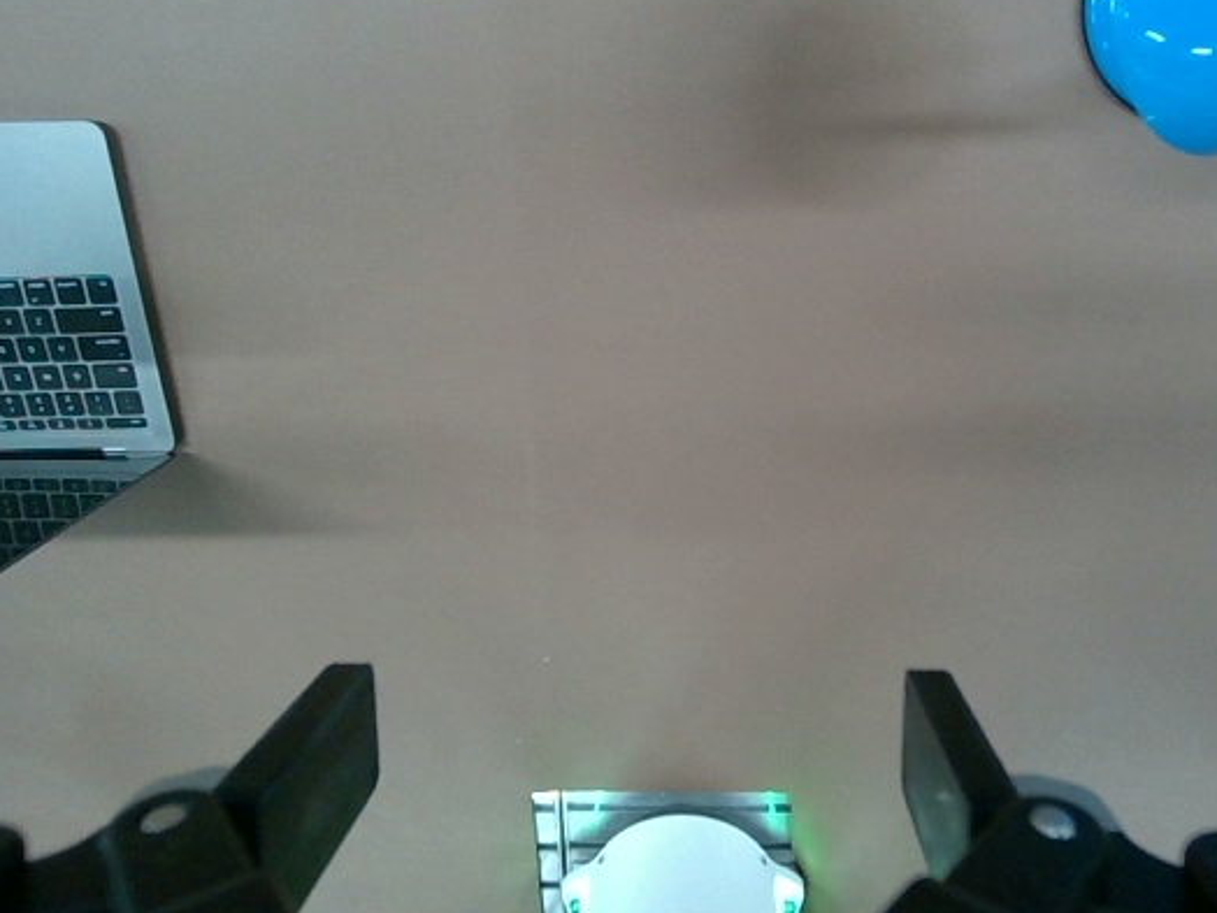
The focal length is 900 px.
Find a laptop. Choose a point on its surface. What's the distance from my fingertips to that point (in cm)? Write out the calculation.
Where the fingertips would meet: pixel (647, 688), depth ≈ 16.4 cm
Laptop: pixel (63, 403), depth ≈ 57.0 cm
Ahead = object depth − fingertip depth = 57.0 − 16.4 = 40.6 cm
Right of the fingertips ≈ -40.1 cm
Down from the fingertips ≈ -3.3 cm
Straight-line distance = √(ahead² + right² + down²) = √(40.6² + (-40.1)² + (-3.3)²) = 57.2 cm
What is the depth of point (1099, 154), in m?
0.534
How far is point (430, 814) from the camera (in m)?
0.686
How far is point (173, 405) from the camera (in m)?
0.579
